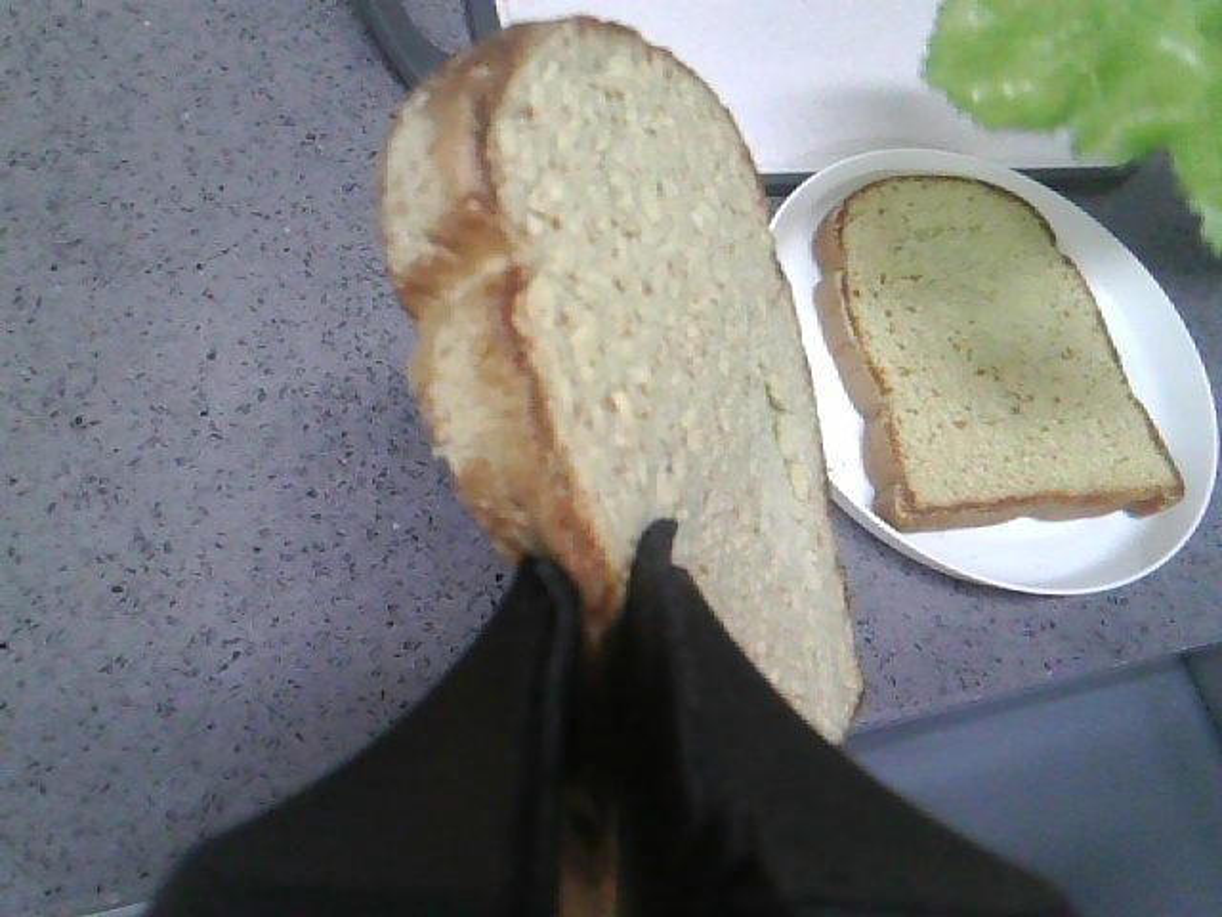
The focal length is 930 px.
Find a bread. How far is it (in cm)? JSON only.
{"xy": [965, 329], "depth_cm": 34.0}
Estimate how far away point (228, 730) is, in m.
0.244
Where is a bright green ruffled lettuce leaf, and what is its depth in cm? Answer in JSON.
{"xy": [1117, 71], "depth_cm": 24.7}
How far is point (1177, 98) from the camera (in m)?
0.239
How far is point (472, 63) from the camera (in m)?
0.119
